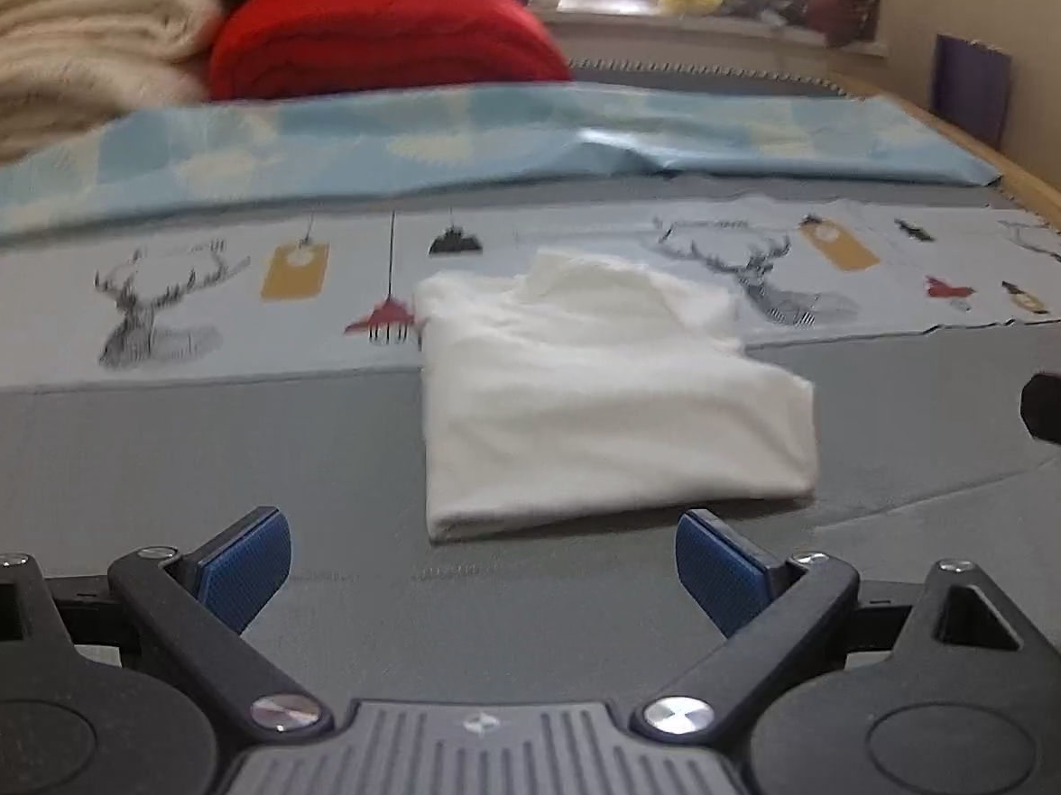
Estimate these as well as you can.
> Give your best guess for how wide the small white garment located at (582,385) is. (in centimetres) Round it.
about 24 centimetres
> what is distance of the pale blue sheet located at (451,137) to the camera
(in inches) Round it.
about 37 inches
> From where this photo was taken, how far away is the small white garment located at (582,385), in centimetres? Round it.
about 45 centimetres
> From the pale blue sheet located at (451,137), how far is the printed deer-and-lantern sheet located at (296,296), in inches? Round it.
about 17 inches
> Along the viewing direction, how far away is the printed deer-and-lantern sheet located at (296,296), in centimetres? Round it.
about 64 centimetres
